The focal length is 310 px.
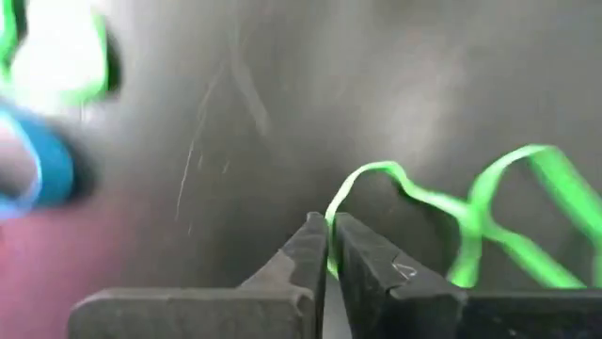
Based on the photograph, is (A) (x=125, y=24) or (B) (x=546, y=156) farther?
(A) (x=125, y=24)

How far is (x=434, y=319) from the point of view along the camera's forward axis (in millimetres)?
38

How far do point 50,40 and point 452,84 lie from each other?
0.591ft

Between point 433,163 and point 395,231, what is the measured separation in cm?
3.1

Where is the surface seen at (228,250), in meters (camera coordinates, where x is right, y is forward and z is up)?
(-0.032, 0.127, -0.033)

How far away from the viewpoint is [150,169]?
13.2cm

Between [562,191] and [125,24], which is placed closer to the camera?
[562,191]

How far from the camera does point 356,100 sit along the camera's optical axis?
125 mm

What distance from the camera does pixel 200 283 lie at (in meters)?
0.128

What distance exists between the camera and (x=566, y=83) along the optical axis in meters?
0.117

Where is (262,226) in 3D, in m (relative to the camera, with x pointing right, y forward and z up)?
(-0.017, 0.126, -0.022)

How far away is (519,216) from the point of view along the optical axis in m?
0.117

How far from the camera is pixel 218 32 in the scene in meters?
0.132

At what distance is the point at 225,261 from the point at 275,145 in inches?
2.08

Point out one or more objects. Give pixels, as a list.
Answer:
- green rubber band [477,218]

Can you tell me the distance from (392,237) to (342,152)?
40mm

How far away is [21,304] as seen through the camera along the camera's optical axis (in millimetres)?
135
